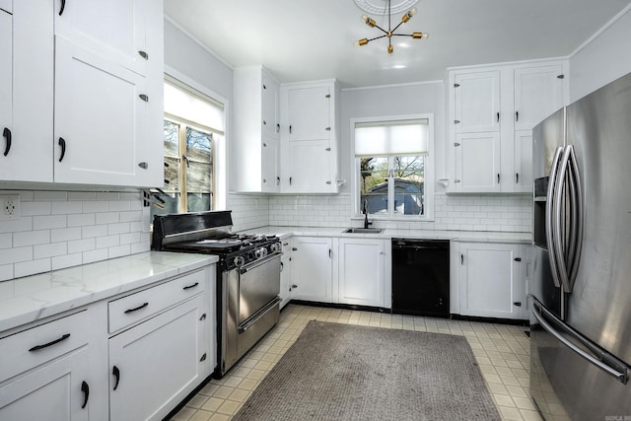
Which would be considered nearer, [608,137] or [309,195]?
[608,137]

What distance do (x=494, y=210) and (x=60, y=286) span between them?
159 inches

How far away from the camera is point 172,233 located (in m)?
2.42

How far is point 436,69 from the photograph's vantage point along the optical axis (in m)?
3.54

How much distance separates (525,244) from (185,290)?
10.3 feet

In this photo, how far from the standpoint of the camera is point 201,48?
9.75 ft

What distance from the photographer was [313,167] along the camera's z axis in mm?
3979

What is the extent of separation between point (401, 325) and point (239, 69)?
3.27 meters

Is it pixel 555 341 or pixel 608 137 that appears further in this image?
pixel 555 341

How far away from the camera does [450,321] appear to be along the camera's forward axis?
332 centimetres

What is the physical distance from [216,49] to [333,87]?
142 cm

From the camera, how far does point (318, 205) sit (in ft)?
14.1

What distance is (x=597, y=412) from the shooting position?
4.30 ft

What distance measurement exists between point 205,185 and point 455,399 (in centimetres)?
275

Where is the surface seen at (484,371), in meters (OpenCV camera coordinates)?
(1.27, 1.20, 2.36)

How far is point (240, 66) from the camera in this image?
3492 millimetres

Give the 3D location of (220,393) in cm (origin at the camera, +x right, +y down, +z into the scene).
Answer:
(-63, 121, 207)

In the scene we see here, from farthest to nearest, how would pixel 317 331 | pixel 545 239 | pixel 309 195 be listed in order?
pixel 309 195 → pixel 317 331 → pixel 545 239

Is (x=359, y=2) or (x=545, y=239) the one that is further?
(x=359, y=2)

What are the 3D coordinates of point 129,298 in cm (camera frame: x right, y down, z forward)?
(-88, 42, 150)

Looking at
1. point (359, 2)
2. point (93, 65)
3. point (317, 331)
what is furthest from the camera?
point (317, 331)

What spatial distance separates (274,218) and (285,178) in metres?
0.68

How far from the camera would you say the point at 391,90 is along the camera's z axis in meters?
4.04
